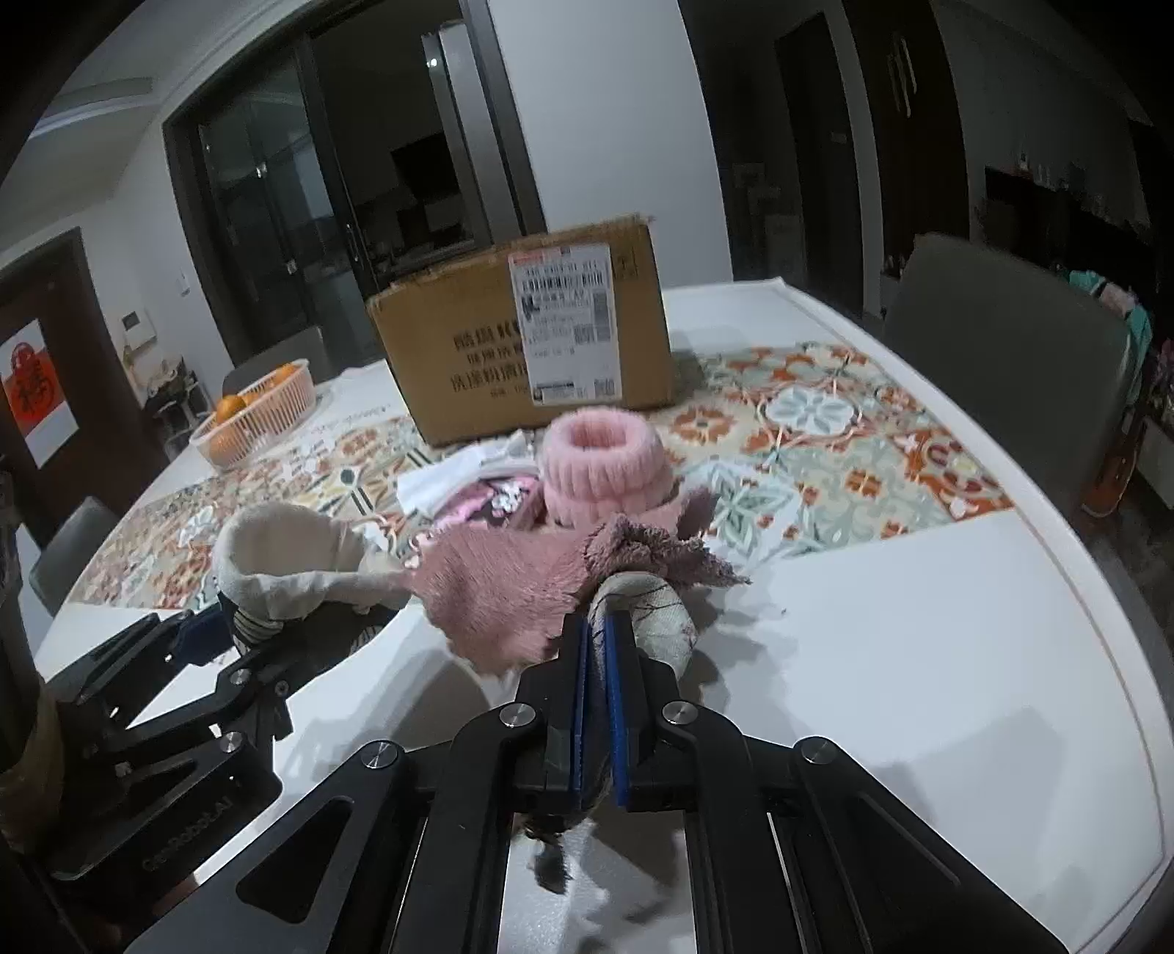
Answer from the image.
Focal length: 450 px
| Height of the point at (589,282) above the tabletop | 0.115 m |
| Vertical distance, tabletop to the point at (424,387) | 0.060 m |
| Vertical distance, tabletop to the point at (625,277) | 0.114 m |
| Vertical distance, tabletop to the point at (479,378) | 0.057 m |
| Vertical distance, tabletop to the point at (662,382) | 0.025 m |
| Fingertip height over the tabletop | 0.073 m |
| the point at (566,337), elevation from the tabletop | 0.076 m |
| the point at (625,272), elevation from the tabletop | 0.118 m |
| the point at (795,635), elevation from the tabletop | 0.000 m |
